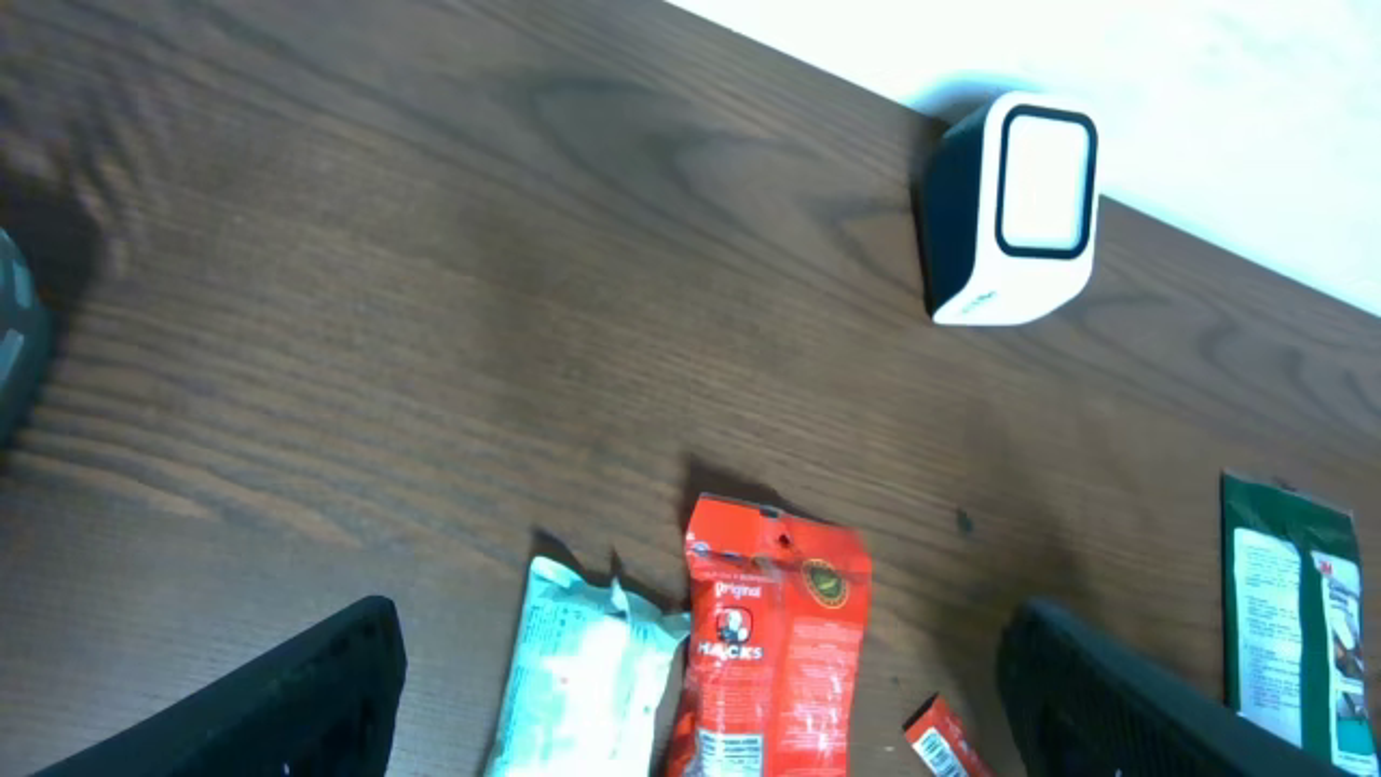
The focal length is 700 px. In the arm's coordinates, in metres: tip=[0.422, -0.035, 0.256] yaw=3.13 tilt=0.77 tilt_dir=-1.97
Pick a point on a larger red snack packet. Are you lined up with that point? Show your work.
Larger red snack packet: pixel (780, 564)
Spot straight below the gripper: (498, 582)
Gap right in the picture ≈ 0.134 m
Gap up in the picture ≈ 0.011 m
Picture right, in the arm's axes = (cos(yaw), sin(yaw)) = (cos(3.13), sin(3.13)) = (-1.000, 0.012)
Picture up, in the arm's axes = (-sin(yaw), cos(yaw)) = (-0.012, -1.000)
Move = gap right · picture right + gap up · picture up = 0.134 · (-1.000, 0.012) + 0.011 · (-0.012, -1.000) = (-0.134, -0.009) m
New position = tip + move = (0.422, -0.035) + (-0.134, -0.009) = (0.288, -0.044) m
Distance to move = √((-0.134)² + (-0.009)²) = 0.134 m
Lined up (within 0.02 m)? 0.134 ≥ 0.02, so no
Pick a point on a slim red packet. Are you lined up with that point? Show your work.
Slim red packet: pixel (937, 737)
Spot straight below the gripper: (498, 582)
Gap right in the picture ≈ 0.247 m
Gap up in the picture ≈ -0.084 m
Picture right, in the arm's axes = (cos(yaw), sin(yaw)) = (cos(3.13), sin(3.13)) = (-1.000, 0.012)
Picture up, in the arm's axes = (-sin(yaw), cos(yaw)) = (-0.012, -1.000)
Move = gap right · picture right + gap up · picture up = 0.247 · (-1.000, 0.012) + (-0.084) · (-0.012, -1.000) = (-0.246, 0.087) m
New position = tip + move = (0.422, -0.035) + (-0.246, 0.087) = (0.176, 0.052) m
Distance to move = √((-0.246)² + 0.087²) = 0.261 m
Lined up (within 0.02 m)? 0.261 ≥ 0.02, so no
